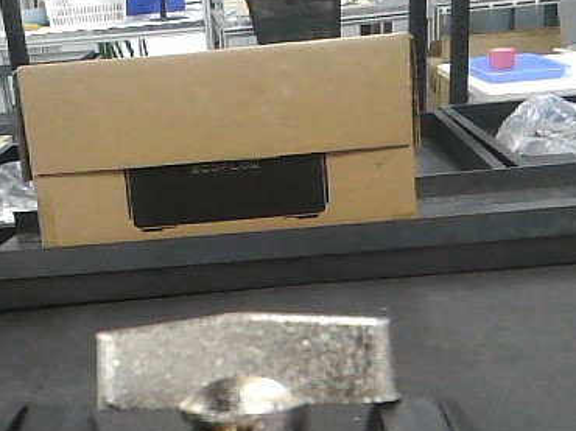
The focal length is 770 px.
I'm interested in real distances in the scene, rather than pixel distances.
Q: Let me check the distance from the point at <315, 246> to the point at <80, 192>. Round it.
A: 29 cm
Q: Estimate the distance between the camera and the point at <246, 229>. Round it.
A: 92 cm
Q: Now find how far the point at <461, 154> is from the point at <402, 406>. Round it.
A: 156 cm
